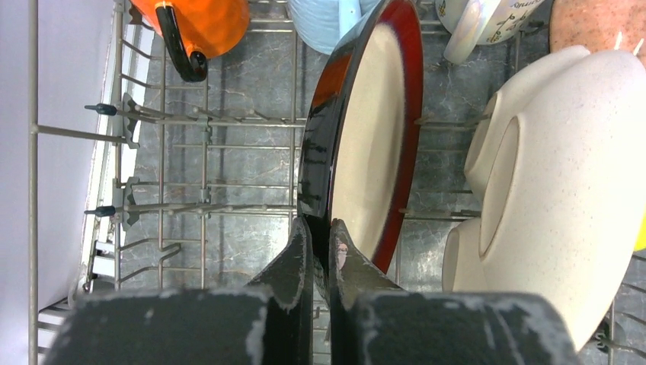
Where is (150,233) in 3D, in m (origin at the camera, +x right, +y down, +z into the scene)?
(-0.202, 0.057, 0.372)

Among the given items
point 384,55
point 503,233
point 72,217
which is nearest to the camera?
point 503,233

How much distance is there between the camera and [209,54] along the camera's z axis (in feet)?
0.985

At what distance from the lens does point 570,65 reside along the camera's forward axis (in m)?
0.180

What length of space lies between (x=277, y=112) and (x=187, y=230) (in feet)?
0.547

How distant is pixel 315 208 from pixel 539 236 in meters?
0.094

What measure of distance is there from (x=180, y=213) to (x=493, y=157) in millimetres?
319

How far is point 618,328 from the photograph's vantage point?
1.182ft

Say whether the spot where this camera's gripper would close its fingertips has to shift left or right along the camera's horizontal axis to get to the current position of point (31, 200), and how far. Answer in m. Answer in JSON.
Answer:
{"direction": "left", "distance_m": 0.191}

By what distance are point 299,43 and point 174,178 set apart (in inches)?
7.96

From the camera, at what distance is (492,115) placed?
23.1 cm

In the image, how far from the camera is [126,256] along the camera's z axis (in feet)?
1.228

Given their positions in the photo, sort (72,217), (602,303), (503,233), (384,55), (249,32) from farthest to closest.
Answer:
(72,217) > (249,32) > (384,55) > (503,233) > (602,303)

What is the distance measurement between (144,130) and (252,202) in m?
0.146

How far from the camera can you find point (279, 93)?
0.359m

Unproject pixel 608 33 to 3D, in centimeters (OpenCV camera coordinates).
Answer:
(19.0, -10.2, 22.2)

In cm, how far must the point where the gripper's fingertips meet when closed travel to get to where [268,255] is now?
23.7

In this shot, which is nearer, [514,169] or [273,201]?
[514,169]

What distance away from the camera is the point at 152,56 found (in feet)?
1.079

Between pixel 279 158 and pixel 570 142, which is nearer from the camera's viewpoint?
pixel 570 142

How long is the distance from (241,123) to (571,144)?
0.267 m

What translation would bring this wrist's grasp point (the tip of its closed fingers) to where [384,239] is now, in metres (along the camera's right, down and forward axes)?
(0.047, 0.027, 0.118)

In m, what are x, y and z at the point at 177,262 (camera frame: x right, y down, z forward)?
(-0.171, 0.090, 0.371)

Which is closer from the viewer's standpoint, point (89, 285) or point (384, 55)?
point (384, 55)

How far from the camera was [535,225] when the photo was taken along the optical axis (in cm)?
13.8

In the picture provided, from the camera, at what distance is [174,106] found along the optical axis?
0.362 meters

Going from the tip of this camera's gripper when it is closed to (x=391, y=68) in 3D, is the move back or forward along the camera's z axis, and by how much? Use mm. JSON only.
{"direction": "forward", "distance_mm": 64}
